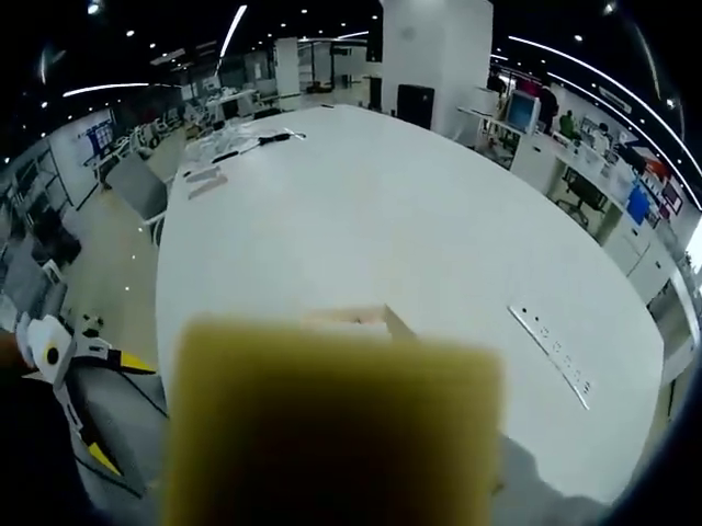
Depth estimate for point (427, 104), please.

1946 millimeters

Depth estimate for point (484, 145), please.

2389 millimeters

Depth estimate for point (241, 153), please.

776 millimeters

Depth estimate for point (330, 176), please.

602 millimeters

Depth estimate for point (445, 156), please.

742 millimeters

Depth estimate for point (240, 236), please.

452 millimeters

